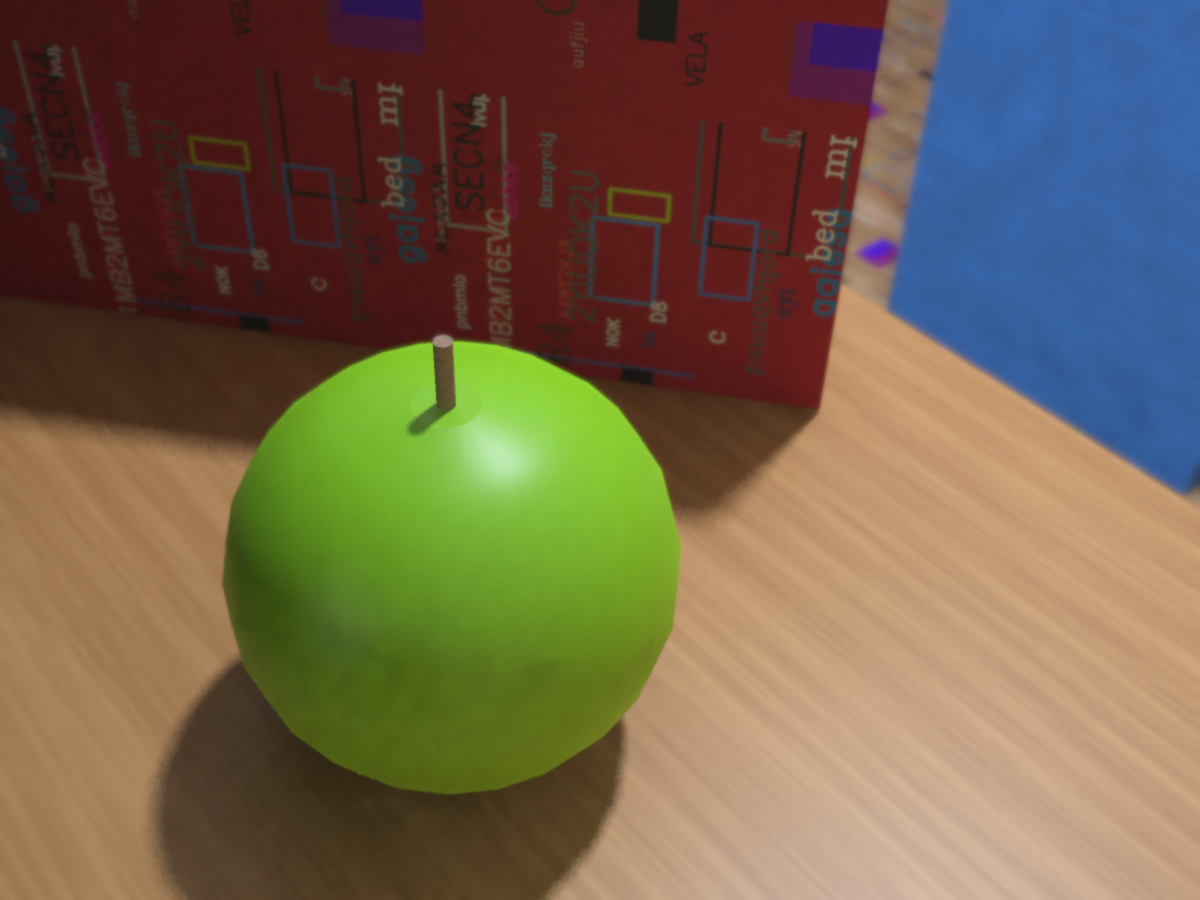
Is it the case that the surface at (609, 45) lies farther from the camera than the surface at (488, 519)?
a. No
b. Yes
b
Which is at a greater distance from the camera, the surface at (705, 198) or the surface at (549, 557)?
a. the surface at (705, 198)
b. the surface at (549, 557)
a
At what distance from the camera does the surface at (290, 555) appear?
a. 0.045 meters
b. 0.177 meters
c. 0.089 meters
b
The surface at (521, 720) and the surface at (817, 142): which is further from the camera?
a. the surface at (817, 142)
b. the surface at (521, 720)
a
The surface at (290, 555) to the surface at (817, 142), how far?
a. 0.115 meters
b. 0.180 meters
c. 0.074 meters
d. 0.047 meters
a
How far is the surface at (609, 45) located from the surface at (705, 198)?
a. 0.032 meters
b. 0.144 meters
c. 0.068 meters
a
